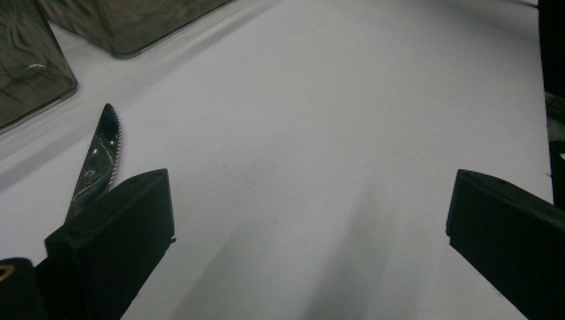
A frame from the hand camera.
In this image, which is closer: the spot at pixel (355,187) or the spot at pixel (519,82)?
the spot at pixel (355,187)
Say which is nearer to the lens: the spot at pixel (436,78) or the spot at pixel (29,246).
the spot at pixel (29,246)
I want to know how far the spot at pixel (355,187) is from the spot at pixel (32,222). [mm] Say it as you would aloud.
one hundred forty-seven millimetres
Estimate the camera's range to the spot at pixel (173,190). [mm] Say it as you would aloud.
one hundred thirty-eight millimetres
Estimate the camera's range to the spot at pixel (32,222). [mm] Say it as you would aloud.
one hundred twenty millimetres
